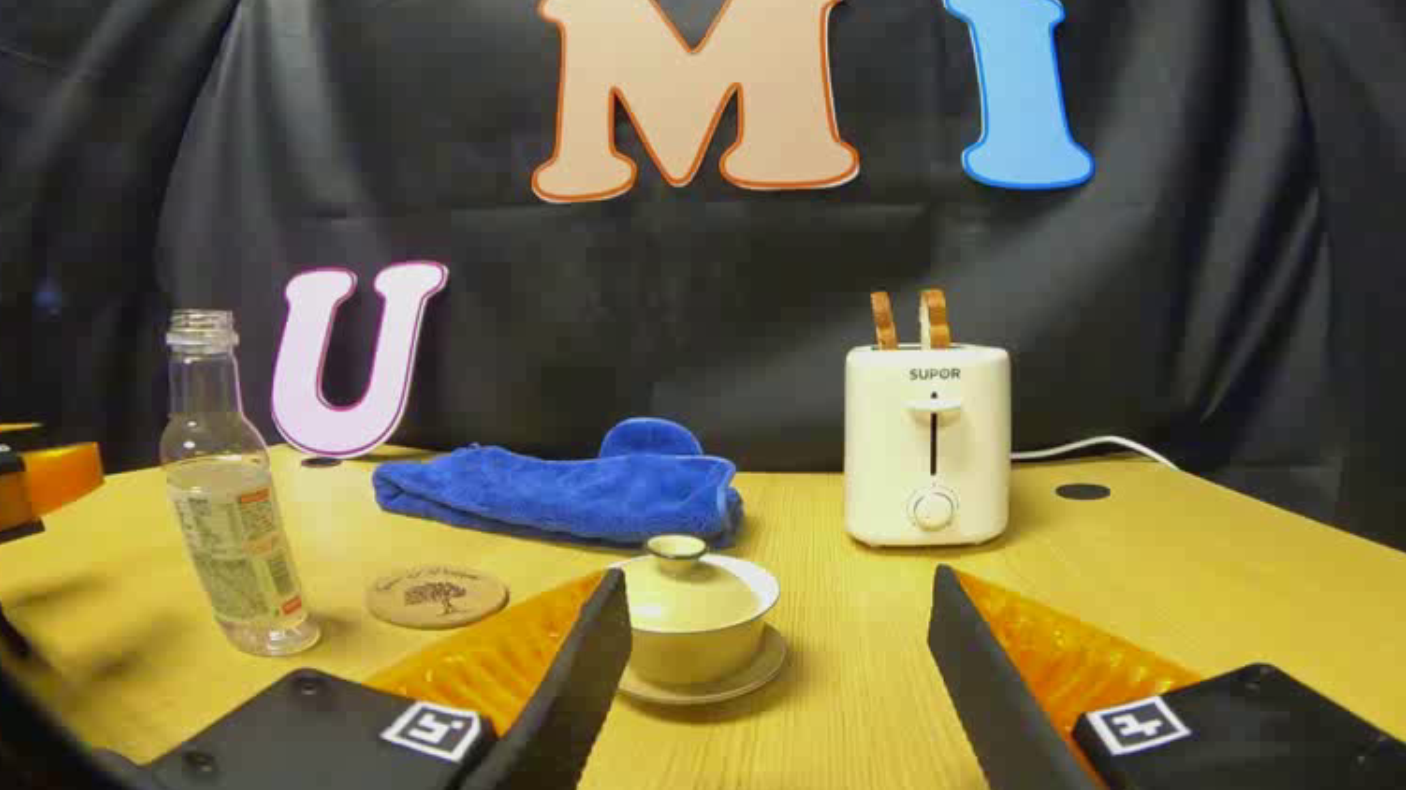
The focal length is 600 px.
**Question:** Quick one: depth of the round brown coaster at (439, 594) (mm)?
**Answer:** 313 mm

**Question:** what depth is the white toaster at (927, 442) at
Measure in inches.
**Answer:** 17.1 in

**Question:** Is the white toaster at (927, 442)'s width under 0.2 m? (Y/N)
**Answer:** Y

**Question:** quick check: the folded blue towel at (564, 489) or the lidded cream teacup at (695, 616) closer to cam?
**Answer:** The lidded cream teacup

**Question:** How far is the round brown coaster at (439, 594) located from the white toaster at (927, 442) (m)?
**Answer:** 0.371 m

